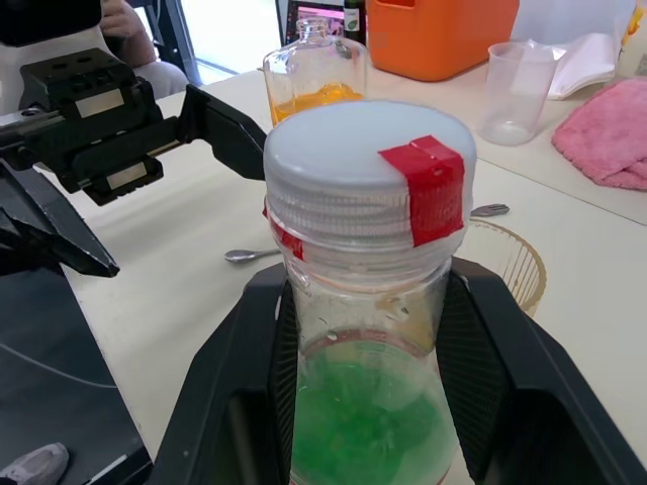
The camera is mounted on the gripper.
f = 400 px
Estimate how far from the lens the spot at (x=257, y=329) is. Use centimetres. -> 6.6 centimetres
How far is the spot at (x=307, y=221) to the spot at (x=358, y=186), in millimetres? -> 11 millimetres
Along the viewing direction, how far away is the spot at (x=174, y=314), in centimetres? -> 28.7 centimetres
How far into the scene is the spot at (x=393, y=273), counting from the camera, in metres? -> 0.068 metres
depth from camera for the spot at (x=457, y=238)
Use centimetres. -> 6.9 centimetres
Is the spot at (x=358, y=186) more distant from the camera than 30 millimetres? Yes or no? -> yes
